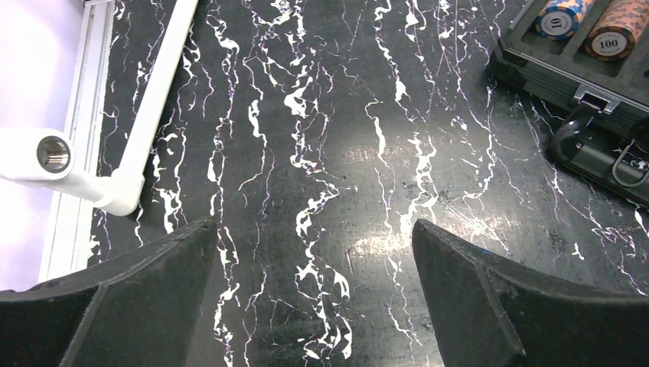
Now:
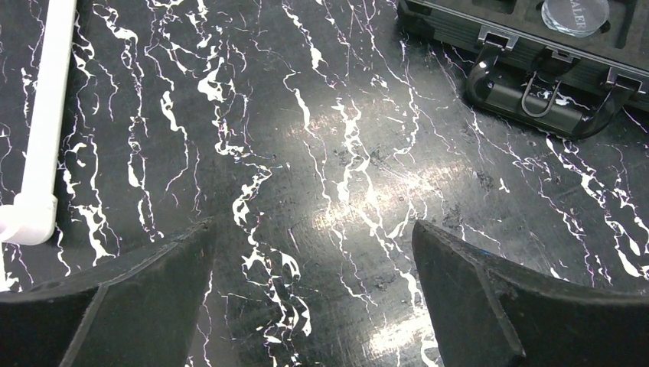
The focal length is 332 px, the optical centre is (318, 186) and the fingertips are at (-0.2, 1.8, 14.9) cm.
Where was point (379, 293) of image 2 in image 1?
[425, 333]
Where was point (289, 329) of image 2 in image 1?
[329, 348]
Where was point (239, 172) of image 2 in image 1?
[308, 186]
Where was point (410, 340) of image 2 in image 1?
out of view
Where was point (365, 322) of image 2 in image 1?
[406, 359]
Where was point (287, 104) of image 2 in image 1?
[365, 130]
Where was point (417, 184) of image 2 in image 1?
[482, 231]
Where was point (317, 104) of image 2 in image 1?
[394, 135]
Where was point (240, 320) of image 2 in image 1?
[284, 328]
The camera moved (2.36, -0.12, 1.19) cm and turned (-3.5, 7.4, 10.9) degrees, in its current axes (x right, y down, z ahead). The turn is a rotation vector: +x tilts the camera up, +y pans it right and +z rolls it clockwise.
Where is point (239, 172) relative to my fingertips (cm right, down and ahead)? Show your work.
In image 1: (308, 186)
Lens distortion: small
With the camera's turn undone = (308, 186) rotated by (3.5, -7.4, -10.9) degrees = (263, 172)
Shift in x = 263 − 239 = 24 px
Pixels from centre = 263 − 318 = -55 px
Depth = (focal length × move right − pixels from centre × move ahead) ÷ shift = (332 × 2.36 − (-55) × 1.19) ÷ 24 = (783.52 − (-65.45)) ÷ 24 = 848.97 ÷ 24 = 35.4 cm
Right of the camera = (x − centre x) × depth ÷ focal length = (239 − 318) × 35.4 ÷ 332 = -8.4 cm
Down from the camera = (y − centre y) × depth ÷ focal length = (172 − 186) × 35.4 ÷ 332 = -1.5 cm
Offset = (right, down, depth) − fingertips = (-8.4, -1.5, 35.4) − (-0.2, 1.8, 14.9) = (-8.2, -3.3, 20.5) cm
Between the fingers? no
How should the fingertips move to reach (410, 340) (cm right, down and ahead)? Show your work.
In image 1: out of view, so can't triangulate
Depth ≈ 29.8 cm
Right of the camera ≈ 8.4 cm
Down from the camera ≈ 14.0 cm
Offset = (right, down, depth) − fingertips = (8.4, 14.0, 29.8) − (-0.2, 1.8, 14.9) = (8.6, 12.2, 14.9) cm
Between the fingers? no
